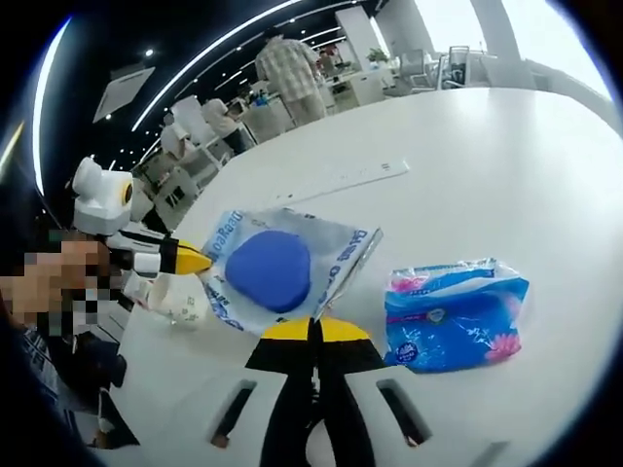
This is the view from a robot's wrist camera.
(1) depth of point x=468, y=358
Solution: approx. 10.7 centimeters
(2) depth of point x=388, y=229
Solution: approx. 25.4 centimeters
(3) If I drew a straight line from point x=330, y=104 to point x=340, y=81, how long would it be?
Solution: approx. 222.5 centimeters
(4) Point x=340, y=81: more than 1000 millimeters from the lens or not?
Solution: yes
